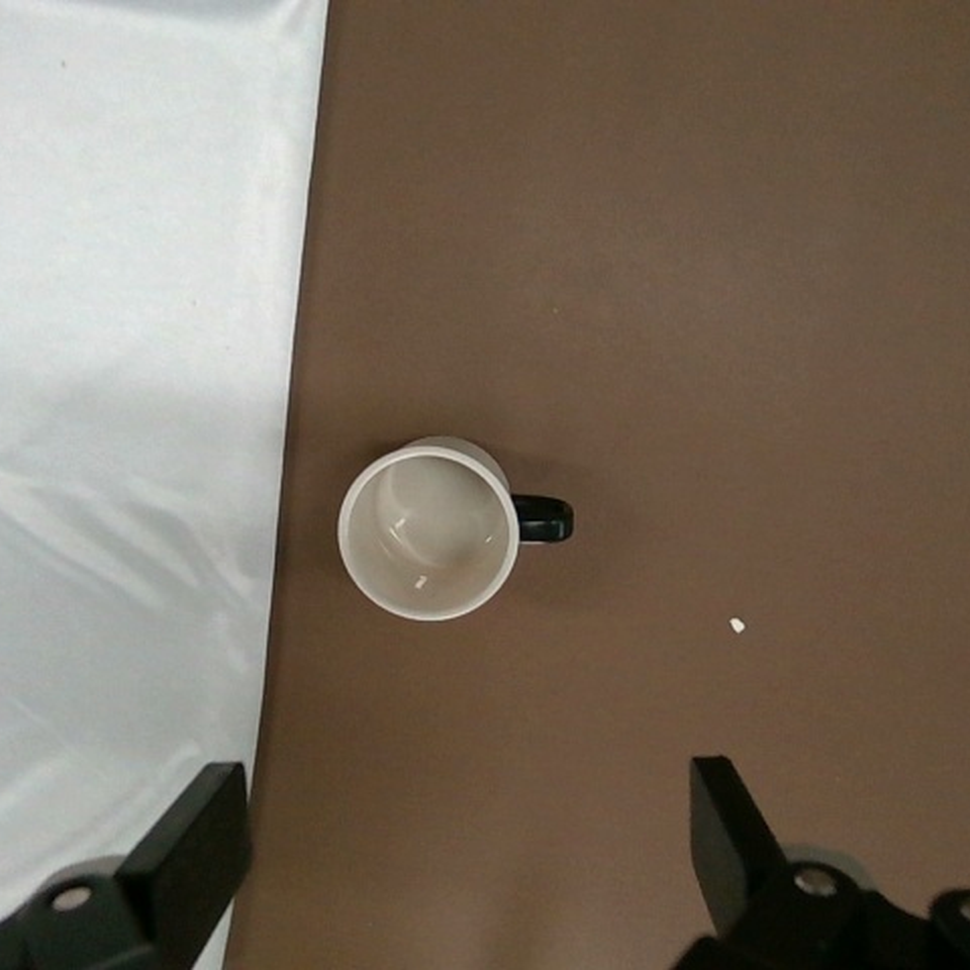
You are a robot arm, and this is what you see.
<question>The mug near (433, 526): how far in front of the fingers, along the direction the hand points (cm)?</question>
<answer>That'd be 33.4 centimeters.</answer>
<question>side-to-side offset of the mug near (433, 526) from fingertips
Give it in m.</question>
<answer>Approximately 0.042 meters to the left.</answer>
